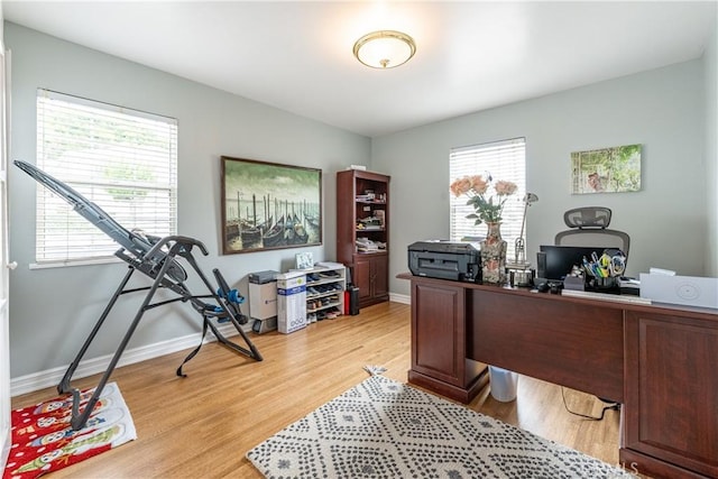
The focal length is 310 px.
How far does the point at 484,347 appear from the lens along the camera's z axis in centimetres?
222

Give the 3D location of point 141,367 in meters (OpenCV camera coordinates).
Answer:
(-1.93, 1.14, 2.78)

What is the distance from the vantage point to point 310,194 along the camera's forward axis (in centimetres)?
438

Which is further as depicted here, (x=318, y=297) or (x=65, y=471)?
(x=318, y=297)

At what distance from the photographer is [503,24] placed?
90.9 inches

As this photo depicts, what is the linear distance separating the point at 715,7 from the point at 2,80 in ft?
14.8

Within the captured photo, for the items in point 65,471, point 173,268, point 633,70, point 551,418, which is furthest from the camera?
point 633,70

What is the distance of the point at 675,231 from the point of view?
2973 mm

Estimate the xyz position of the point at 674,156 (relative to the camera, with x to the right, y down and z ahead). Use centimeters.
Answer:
(299, -78, 296)

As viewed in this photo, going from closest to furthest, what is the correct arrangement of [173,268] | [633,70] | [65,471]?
1. [65,471]
2. [173,268]
3. [633,70]

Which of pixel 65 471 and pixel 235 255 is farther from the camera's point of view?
pixel 235 255

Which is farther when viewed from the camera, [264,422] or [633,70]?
[633,70]

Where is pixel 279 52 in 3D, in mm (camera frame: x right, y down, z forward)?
(-676, -1600, 2670)

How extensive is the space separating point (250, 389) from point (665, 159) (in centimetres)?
428

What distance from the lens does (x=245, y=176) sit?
12.0ft

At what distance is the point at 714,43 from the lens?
2363 mm

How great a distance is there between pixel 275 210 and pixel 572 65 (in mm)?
3472

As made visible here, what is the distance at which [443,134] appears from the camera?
179 inches

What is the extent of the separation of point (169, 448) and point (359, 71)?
10.7 feet

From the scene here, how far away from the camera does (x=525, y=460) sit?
1668 mm

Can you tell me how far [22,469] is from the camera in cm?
161

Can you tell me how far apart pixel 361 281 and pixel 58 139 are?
3.62m

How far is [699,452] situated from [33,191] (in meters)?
4.41
